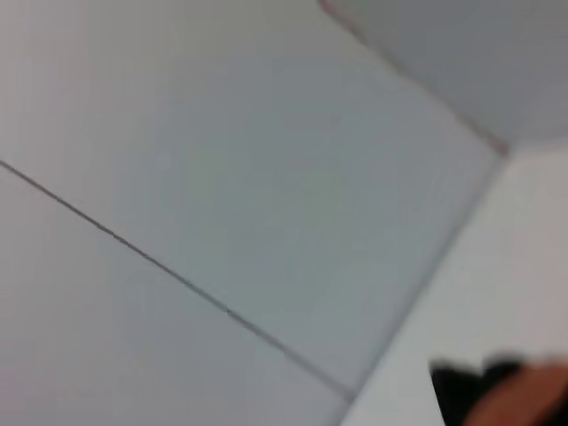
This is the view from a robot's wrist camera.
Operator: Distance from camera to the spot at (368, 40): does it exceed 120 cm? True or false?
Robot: false
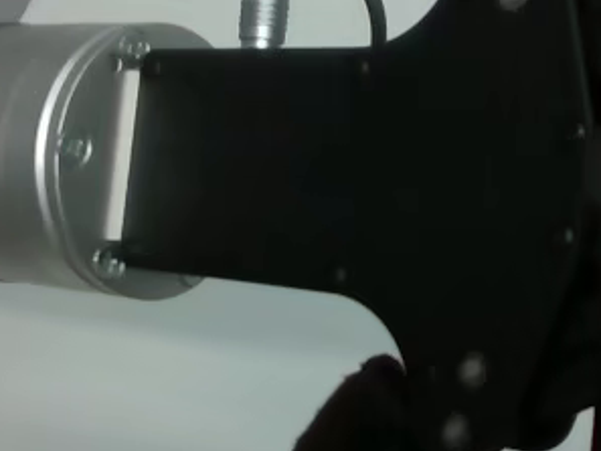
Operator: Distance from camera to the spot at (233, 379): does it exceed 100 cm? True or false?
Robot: false
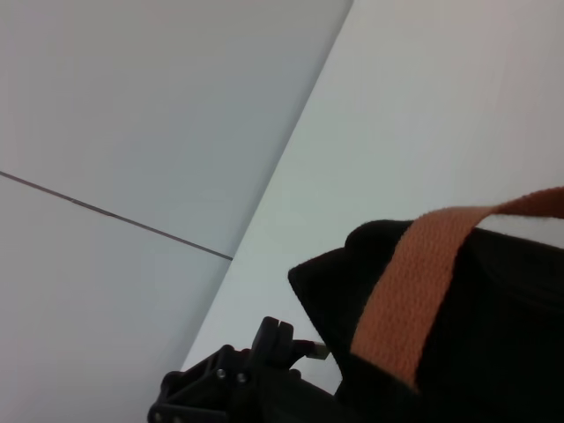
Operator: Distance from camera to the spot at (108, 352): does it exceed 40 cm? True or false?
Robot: true
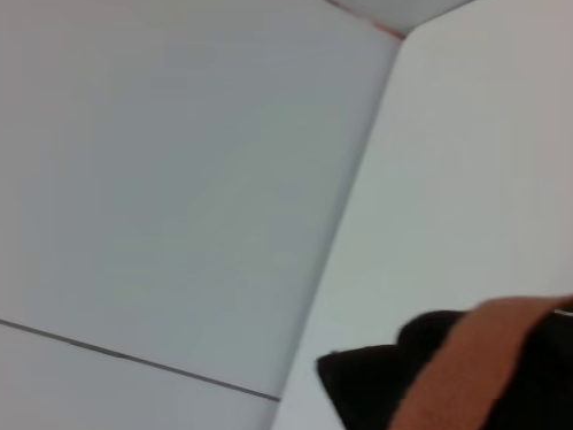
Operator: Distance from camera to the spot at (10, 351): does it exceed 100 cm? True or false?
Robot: false
